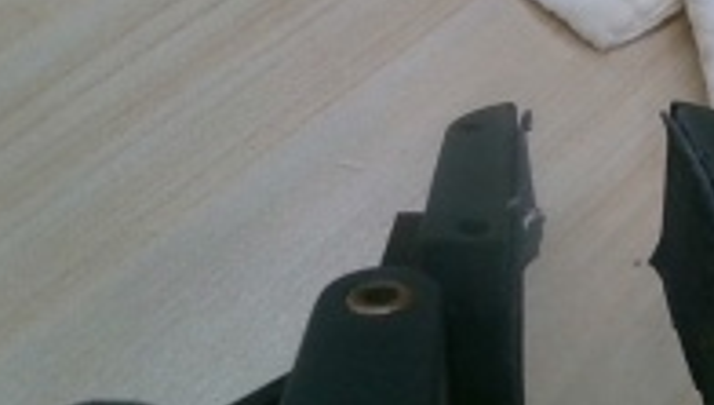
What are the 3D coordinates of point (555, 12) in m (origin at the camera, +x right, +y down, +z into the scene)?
(0.044, -0.042, 0.169)

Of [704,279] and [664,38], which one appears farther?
[664,38]

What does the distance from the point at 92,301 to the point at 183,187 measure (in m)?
0.023

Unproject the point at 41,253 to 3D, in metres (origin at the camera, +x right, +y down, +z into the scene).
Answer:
(-0.050, 0.008, 0.142)

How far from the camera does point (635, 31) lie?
6.63 inches

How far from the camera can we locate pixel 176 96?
155 mm

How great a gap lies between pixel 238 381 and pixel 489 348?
0.219 feet

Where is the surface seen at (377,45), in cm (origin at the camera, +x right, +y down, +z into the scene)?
(0.4, -3.2, 16.3)

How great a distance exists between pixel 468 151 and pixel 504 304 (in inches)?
0.89

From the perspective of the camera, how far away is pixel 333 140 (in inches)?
6.04

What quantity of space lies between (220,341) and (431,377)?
8.0 cm

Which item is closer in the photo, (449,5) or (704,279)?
(704,279)

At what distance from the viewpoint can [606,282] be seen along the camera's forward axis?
0.144m

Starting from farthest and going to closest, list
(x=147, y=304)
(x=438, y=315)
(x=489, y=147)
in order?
(x=147, y=304)
(x=489, y=147)
(x=438, y=315)

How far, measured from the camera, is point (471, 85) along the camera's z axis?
16.0 cm

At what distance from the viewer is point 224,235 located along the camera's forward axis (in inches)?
5.69

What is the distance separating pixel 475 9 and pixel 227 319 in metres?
0.082

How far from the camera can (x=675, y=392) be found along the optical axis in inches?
5.36

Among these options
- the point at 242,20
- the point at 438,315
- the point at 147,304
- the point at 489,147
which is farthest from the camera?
the point at 242,20

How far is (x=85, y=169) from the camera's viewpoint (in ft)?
0.487

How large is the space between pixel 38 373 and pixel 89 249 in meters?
0.020

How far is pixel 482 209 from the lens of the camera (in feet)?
0.266

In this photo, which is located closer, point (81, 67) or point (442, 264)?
point (442, 264)
